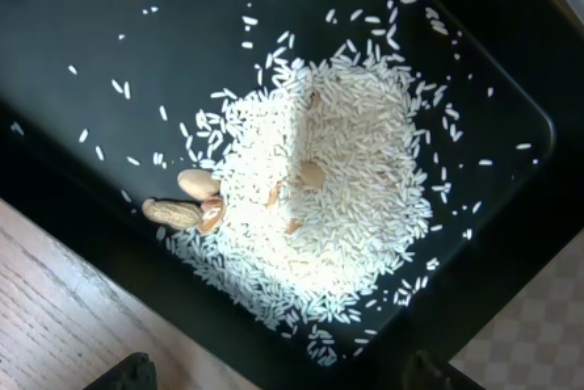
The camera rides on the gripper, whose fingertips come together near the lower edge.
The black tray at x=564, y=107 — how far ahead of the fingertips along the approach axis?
123mm.

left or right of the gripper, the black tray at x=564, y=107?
Right.

